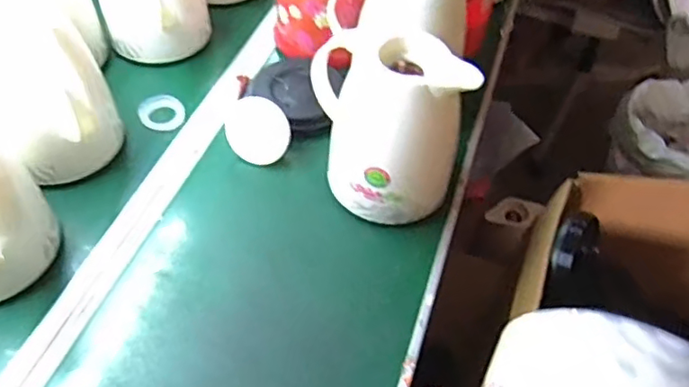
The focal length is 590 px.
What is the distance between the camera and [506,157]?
1414 millimetres

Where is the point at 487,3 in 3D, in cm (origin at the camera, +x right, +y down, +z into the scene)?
(22.5, -29.9, 93.1)

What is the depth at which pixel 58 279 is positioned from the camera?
0.68 metres

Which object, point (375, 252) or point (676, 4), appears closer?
point (375, 252)

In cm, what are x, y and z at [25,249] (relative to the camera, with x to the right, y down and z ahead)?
(-33.7, 5.9, 62.7)

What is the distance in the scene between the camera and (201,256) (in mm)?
700

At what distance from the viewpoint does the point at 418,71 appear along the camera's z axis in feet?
2.12

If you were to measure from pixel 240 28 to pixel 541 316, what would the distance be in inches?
31.29

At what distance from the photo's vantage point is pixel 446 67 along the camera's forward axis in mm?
634

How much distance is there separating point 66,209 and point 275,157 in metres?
0.27

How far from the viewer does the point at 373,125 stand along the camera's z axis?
65.8 cm

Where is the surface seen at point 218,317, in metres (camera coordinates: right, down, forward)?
(-0.139, 0.136, 0.651)

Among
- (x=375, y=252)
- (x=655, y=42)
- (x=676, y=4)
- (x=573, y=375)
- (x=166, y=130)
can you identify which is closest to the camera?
(x=573, y=375)

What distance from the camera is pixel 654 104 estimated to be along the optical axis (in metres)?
2.02

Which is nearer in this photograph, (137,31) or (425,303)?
(425,303)

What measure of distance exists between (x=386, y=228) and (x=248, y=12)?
0.51 meters

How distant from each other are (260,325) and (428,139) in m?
0.28

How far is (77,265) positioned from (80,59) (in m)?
0.24

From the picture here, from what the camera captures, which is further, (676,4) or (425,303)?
(676,4)

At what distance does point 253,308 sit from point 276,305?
2.6 cm

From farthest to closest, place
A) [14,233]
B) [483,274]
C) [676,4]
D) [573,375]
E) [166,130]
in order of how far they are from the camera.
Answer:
[676,4]
[483,274]
[166,130]
[14,233]
[573,375]

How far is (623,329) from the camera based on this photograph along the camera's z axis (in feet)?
1.03

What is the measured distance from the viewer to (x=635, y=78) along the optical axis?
7.668 feet
